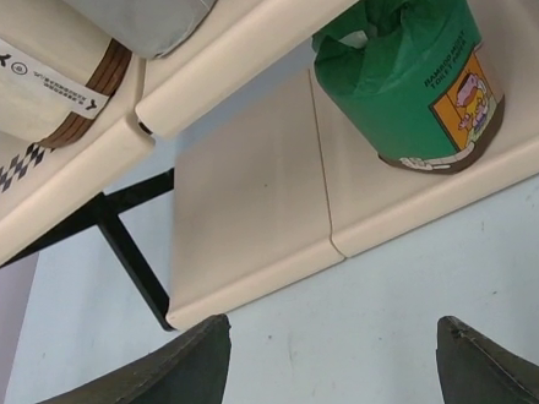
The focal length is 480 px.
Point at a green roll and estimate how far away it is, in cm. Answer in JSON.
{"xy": [401, 64], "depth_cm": 28.9}
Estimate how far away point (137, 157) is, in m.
0.293
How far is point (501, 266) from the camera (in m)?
0.358
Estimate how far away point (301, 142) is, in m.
0.502
